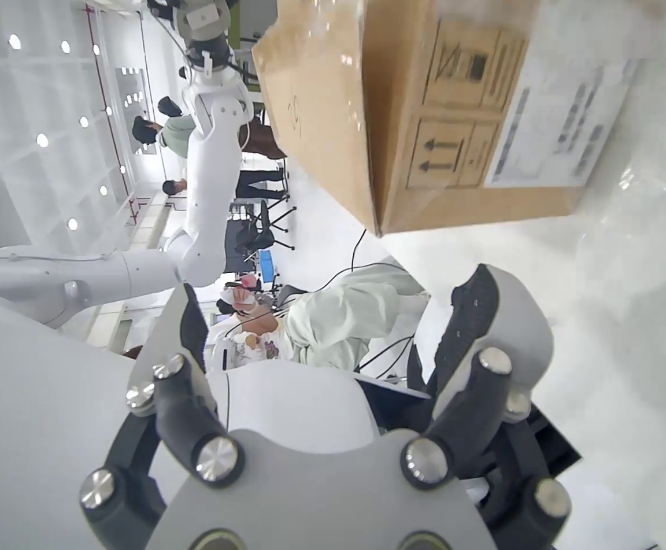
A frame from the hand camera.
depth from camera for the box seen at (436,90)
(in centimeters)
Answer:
11.6
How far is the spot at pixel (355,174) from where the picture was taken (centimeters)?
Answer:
15.1
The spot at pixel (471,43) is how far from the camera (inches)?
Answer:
4.3
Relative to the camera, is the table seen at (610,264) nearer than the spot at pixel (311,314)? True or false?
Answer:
True.
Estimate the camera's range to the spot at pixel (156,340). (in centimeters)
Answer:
9.1
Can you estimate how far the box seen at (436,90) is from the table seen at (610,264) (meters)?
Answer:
0.171
